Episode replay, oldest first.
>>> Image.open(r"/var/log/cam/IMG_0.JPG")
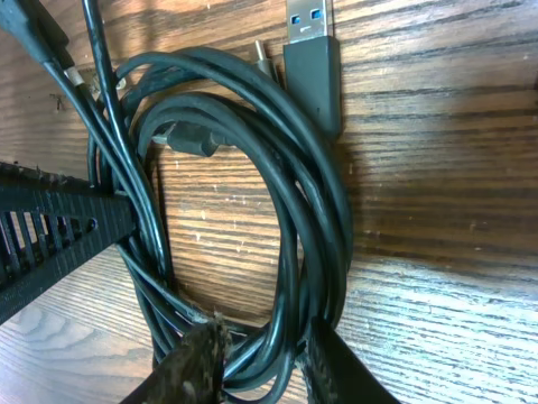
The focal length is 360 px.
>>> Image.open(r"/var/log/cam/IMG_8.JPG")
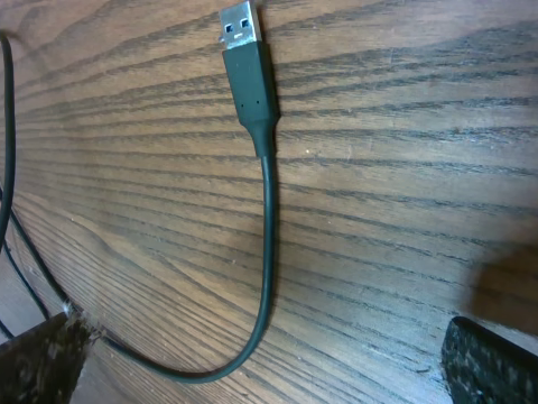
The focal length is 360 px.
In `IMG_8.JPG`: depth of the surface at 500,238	9 centimetres
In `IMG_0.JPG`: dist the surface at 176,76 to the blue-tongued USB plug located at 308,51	5 centimetres
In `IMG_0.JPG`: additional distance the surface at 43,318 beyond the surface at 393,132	16 centimetres
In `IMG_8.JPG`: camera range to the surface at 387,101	10 centimetres
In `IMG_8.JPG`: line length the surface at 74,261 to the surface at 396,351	21 centimetres
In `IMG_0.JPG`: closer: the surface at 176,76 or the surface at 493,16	the surface at 493,16
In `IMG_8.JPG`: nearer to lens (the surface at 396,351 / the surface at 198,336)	the surface at 396,351
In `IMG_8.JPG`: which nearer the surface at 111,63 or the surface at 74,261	the surface at 111,63
